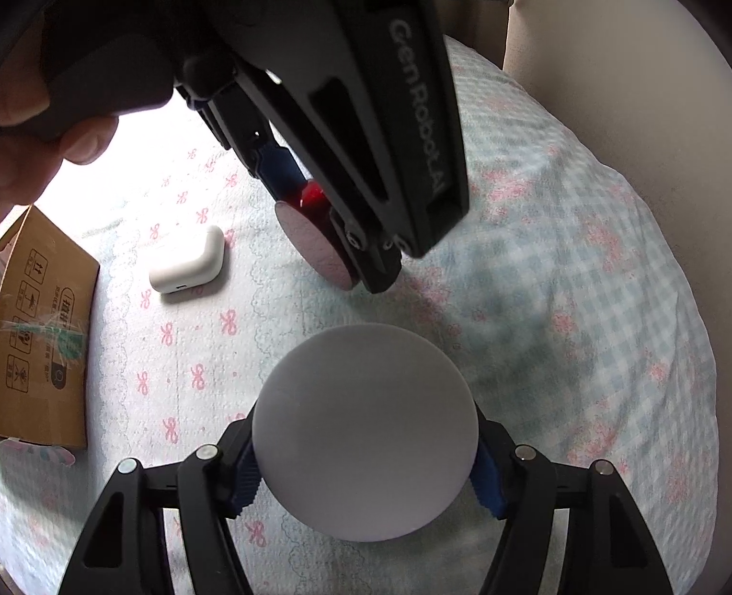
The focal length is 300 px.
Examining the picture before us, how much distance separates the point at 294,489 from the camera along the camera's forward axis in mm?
66

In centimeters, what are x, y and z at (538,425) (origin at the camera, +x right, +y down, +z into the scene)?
(9.0, 6.4, 12.3)

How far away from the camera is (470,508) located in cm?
10.7

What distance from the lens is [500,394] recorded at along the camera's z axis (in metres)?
0.133

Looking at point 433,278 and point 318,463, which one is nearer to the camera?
point 318,463

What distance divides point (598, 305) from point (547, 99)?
55.1 cm

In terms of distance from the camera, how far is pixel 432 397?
0.077 metres

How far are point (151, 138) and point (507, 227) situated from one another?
412 mm

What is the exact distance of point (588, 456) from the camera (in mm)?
110

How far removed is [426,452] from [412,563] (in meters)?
0.089

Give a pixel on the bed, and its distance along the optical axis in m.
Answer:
[603,326], 0.142 m

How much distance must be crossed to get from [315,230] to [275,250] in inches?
2.86

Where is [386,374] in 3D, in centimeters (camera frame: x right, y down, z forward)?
(0.6, 2.2, 8.0)

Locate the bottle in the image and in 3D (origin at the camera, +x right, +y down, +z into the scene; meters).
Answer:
(363, 433), at (-0.001, 0.036, 0.072)

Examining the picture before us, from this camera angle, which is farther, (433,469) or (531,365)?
(531,365)

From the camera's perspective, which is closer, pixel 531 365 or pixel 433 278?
pixel 531 365

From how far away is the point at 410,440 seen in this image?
7.1 cm

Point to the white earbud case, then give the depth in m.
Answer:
(188, 266), 0.160 m

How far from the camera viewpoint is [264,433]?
73 millimetres

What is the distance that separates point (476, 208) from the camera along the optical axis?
0.183m

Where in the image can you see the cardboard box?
(32, 336)
